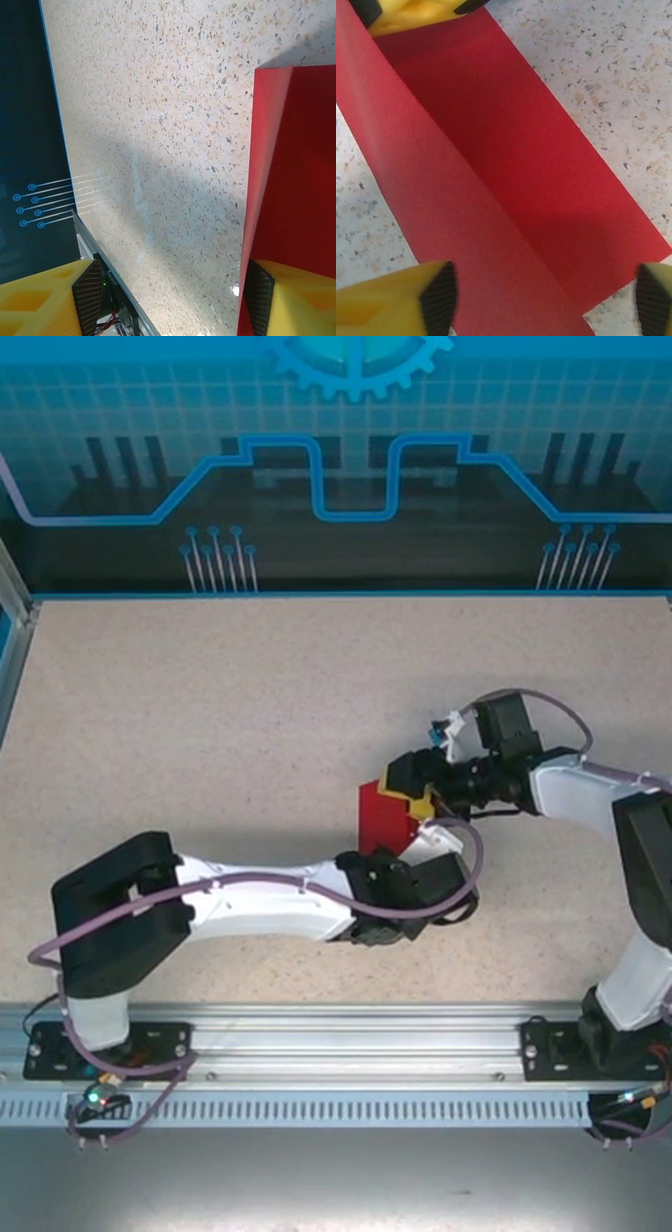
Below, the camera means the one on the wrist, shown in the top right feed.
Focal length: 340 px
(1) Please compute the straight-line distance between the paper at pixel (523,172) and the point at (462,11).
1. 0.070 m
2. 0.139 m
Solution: 1. 0.070 m
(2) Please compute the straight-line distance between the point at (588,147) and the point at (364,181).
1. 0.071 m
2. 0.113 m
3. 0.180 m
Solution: 2. 0.113 m
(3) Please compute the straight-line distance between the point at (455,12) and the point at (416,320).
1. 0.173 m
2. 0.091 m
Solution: 2. 0.091 m
